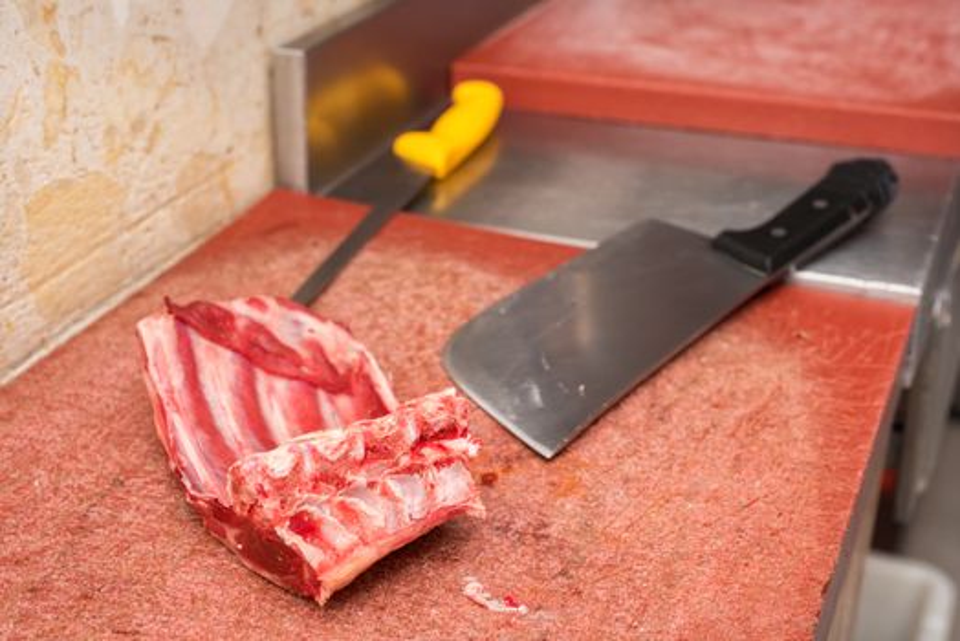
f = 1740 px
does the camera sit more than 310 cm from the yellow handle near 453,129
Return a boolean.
False
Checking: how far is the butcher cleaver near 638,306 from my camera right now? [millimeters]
1146 mm
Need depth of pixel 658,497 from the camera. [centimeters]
101.2 cm
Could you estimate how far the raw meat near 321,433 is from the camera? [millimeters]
973 mm
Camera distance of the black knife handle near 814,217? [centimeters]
122.6 cm
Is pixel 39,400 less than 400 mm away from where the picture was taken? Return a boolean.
False
